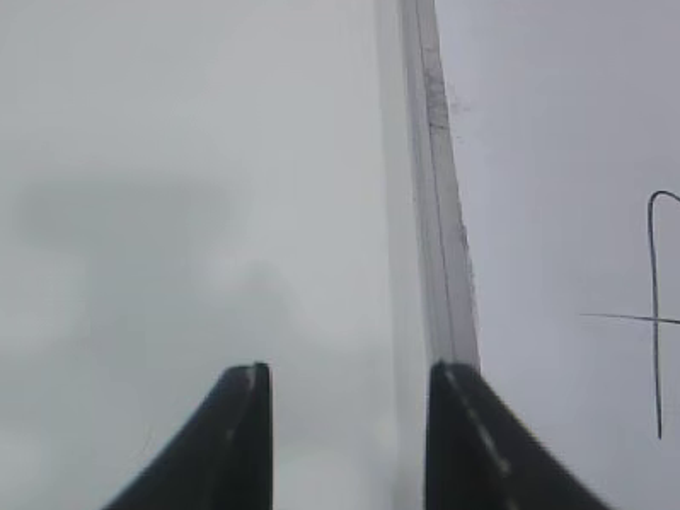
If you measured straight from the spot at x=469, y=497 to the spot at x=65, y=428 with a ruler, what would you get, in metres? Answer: Approximately 0.273 metres.
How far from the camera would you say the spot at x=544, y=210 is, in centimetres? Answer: About 39.9 centimetres.
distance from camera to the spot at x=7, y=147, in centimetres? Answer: It's 40.8 centimetres away.
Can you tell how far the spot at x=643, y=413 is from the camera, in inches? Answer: 13.6 inches.
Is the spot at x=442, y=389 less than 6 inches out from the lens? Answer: yes
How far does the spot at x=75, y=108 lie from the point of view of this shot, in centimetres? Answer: Approximately 42.3 centimetres.
